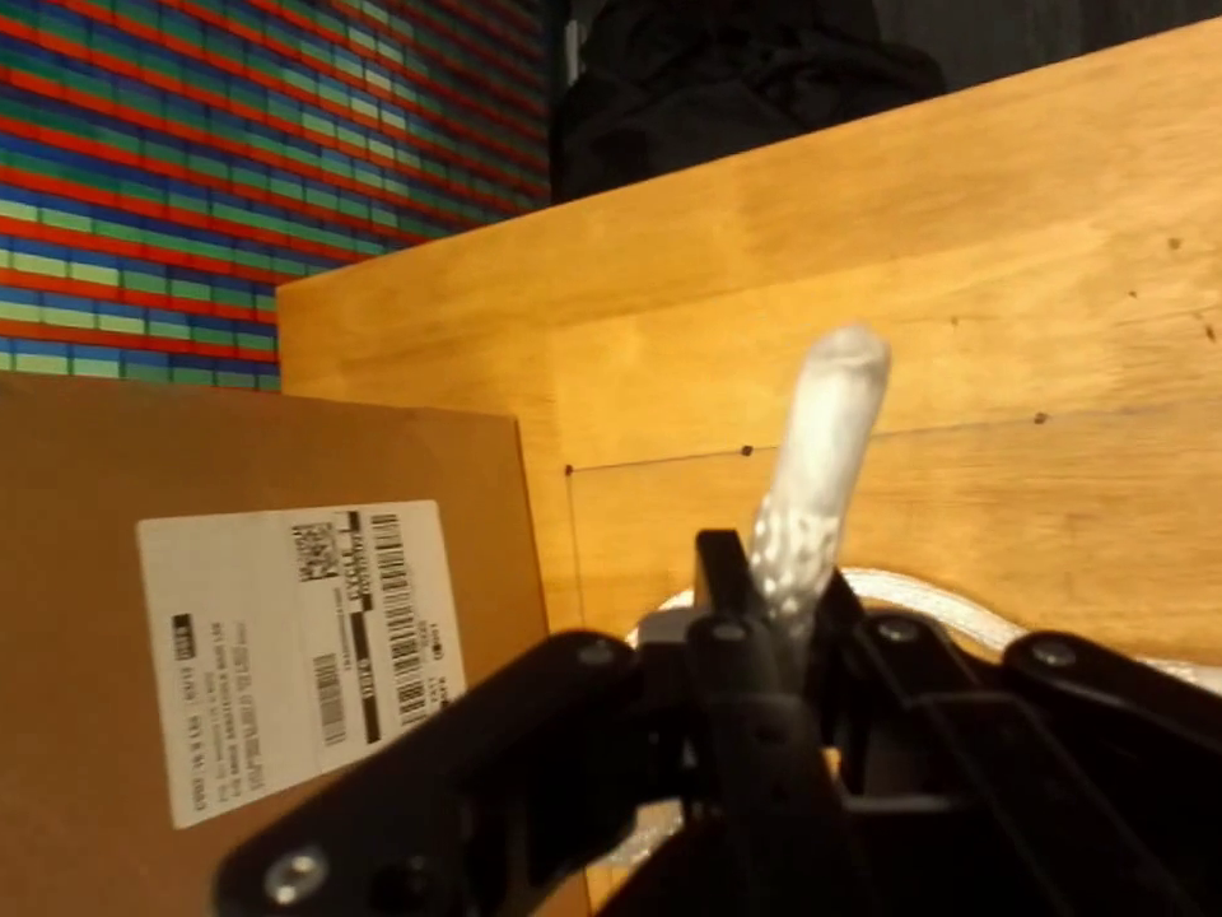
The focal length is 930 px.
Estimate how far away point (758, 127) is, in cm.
129.8
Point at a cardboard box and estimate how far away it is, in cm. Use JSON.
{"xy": [12, 466], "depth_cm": 28.0}
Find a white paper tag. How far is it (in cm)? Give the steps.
Pixel: (307, 647)
Edge pixels: (289, 511), (321, 772)
Size in pixels = sqrt((321 - 289)^2 + (772 - 511)^2) = 263 px
Actual size ≈ 9.9 cm
Depth = focal length * actual size / size in pixels = 930 * 9.9 / 263 = 35.0 cm
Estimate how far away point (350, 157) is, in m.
1.03
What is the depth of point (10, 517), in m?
0.28
